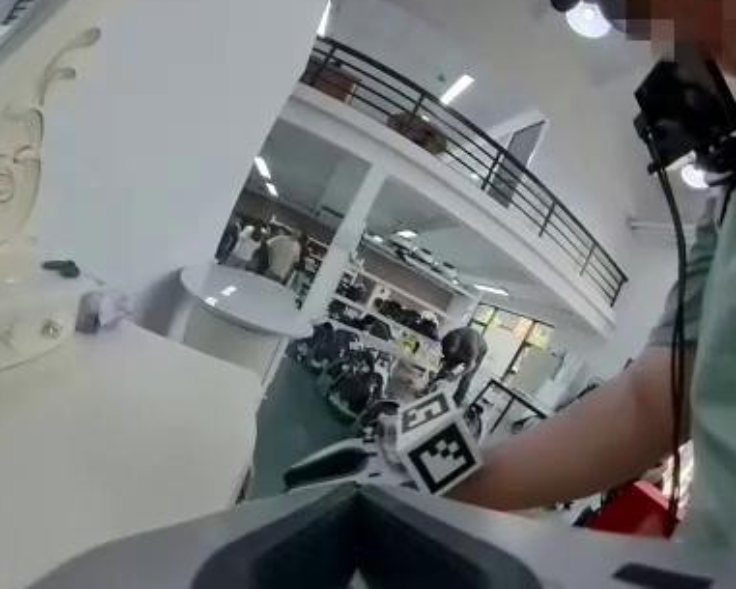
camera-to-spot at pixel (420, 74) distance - 181.8 inches.
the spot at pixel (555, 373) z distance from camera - 205.3 inches.
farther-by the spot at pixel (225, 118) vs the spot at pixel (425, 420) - 24.8 inches.
